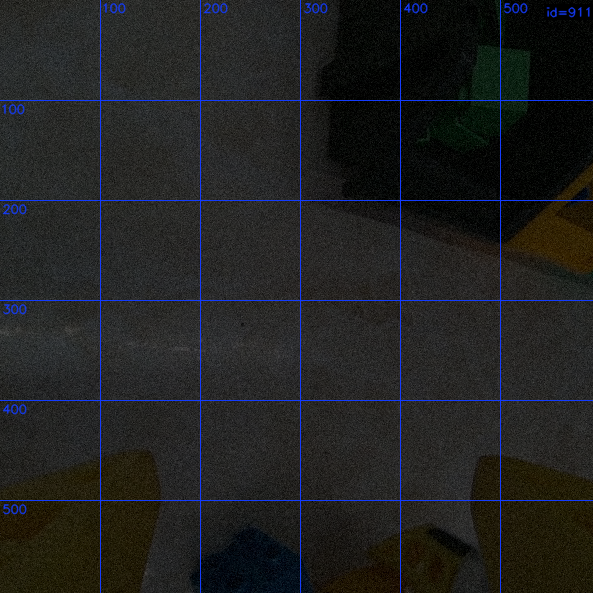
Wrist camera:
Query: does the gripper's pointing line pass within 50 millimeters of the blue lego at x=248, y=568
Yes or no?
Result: No
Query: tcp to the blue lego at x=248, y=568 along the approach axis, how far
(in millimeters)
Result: 49 millimeters
